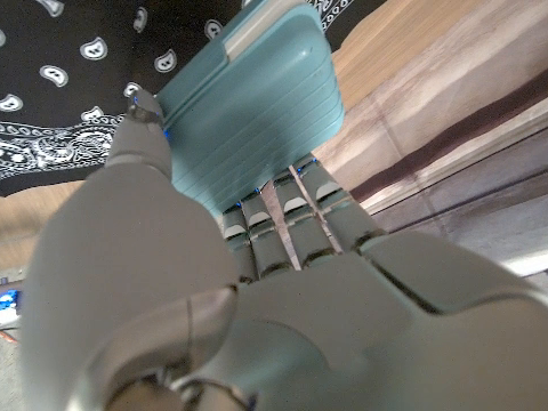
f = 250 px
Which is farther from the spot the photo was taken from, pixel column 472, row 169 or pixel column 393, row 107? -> pixel column 393, row 107
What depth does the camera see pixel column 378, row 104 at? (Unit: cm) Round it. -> 57
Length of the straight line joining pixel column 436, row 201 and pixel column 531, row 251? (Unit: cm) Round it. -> 13
